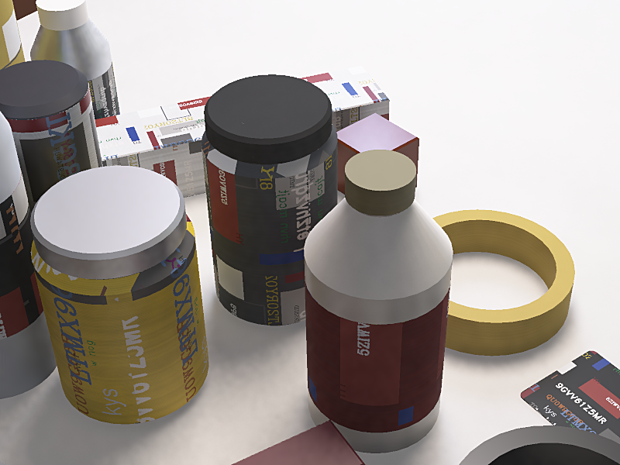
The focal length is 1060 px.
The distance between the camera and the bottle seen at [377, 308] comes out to 17.6 in.
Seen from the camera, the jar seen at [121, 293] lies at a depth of 18.3 in.
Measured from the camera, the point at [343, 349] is 18.5 in away.
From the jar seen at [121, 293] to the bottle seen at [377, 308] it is 4.4 in.
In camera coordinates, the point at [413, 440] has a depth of 20.0 in.
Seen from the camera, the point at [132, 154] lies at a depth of 25.0 in.
